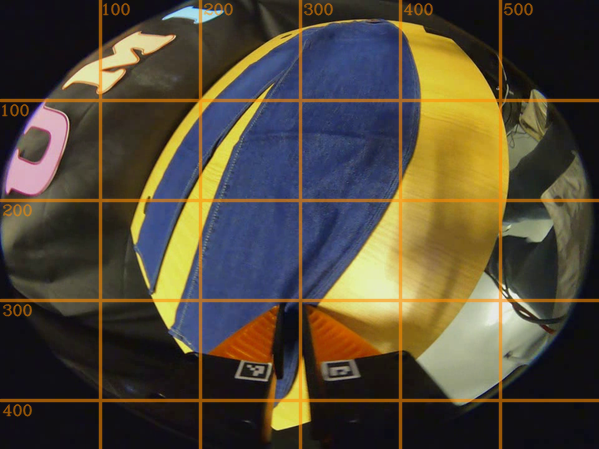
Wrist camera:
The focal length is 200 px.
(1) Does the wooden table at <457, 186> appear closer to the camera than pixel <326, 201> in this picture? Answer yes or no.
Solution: Yes
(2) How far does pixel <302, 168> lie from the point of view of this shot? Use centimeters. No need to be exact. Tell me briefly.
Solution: About 16 centimetres.
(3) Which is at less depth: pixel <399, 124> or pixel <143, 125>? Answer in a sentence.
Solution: Pixel <399, 124> sits closer.
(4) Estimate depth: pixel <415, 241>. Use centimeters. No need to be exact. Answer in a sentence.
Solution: It's about 11 centimetres away.
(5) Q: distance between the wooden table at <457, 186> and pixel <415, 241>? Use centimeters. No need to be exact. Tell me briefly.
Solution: Roughly 5 centimetres.
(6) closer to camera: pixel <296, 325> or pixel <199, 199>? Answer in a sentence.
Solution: Pixel <296, 325> is nearer the lens.
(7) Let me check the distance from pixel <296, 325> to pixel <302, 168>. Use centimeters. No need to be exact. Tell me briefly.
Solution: About 14 centimetres apart.
